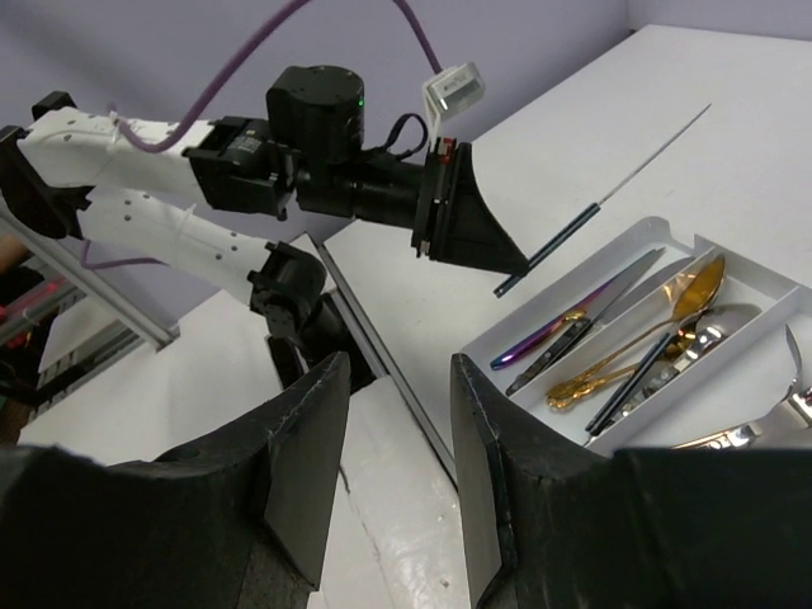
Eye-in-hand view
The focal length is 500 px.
(1) Hey, is the gold spoon near <698, 294> within 900 millimeters of your fingertips right now? Return a boolean.
Solution: true
